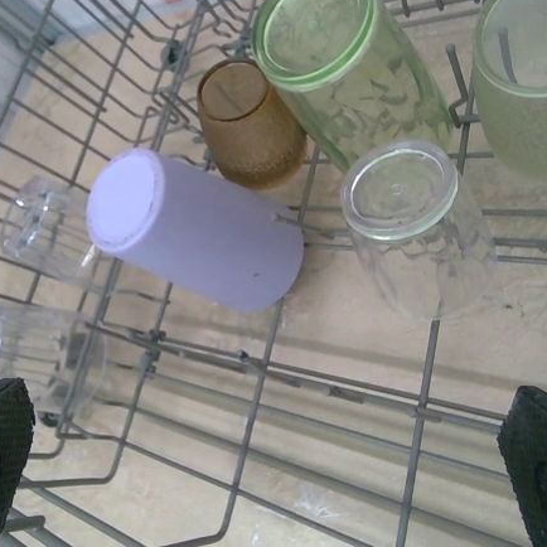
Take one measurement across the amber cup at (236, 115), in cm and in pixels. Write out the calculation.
Physical span ≈ 9.3 cm
Edge pixels: (206, 74), (284, 181)
Span in the image = √((284 − 206)² + (181 − 74)²) = 132 px
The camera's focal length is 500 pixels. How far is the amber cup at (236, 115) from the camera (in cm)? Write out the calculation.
Depth = focal length × physical span / span in the image = 500 × 9.3 / 132 = 35.2 cm
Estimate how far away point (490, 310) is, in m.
0.31
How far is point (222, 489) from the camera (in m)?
0.36
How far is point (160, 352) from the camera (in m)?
0.40
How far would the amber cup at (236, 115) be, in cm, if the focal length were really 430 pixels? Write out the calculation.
Depth = focal length × physical span / span in the image = 430 × 9.3 / 132 = 30.3 cm
